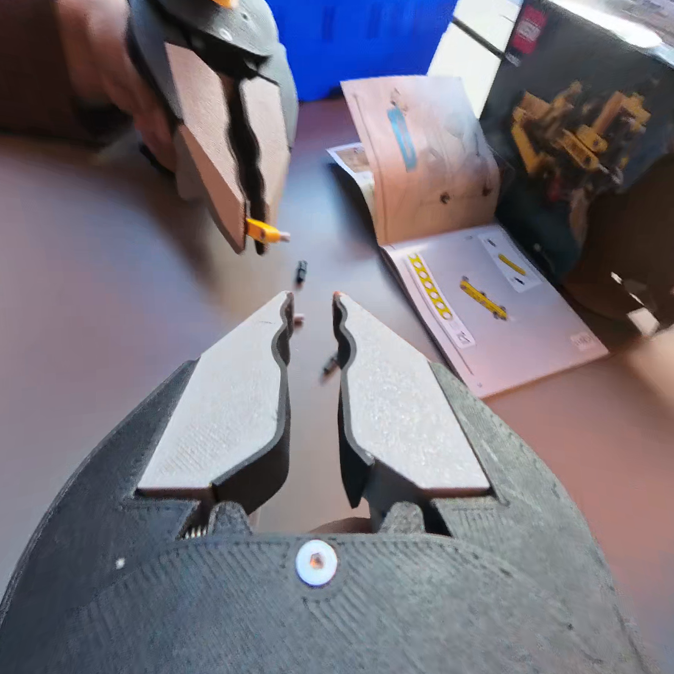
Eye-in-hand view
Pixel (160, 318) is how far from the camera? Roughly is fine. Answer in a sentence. The camera sees pixel (160, 318) at a depth of 19 cm.
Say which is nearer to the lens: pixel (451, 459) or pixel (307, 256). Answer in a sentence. Between pixel (451, 459) and pixel (307, 256), the one closer to the camera is pixel (451, 459).
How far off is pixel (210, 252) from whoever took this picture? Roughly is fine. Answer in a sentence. Measured from the camera, pixel (210, 252) is 22 cm away.
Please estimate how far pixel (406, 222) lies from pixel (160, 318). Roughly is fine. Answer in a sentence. Measured point to point, pixel (406, 222) and pixel (160, 318) are 18 cm apart.
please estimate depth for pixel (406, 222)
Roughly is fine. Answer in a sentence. Pixel (406, 222) lies at roughly 24 cm from the camera.
